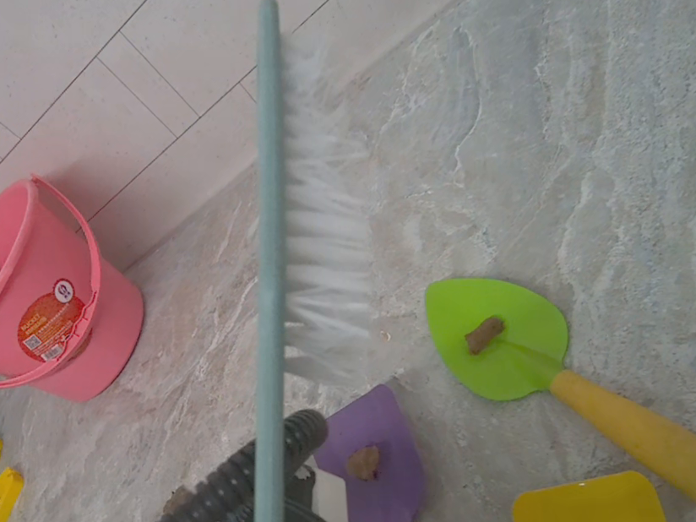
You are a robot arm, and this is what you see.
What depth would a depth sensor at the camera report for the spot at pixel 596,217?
40.6 cm.
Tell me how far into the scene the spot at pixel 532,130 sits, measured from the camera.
47.5 cm.
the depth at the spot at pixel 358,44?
65.6 cm.
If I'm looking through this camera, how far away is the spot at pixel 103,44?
58.9 cm.
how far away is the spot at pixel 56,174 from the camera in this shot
65.8 cm.
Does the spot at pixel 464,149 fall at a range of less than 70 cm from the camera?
Yes.
